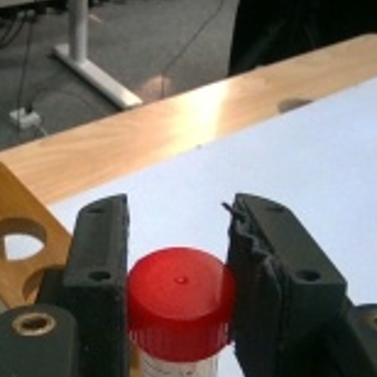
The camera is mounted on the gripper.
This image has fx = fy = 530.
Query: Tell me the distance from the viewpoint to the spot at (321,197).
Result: 37 cm.
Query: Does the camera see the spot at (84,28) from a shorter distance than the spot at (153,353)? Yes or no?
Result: No.
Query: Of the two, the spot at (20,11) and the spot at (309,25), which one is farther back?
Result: The spot at (20,11).
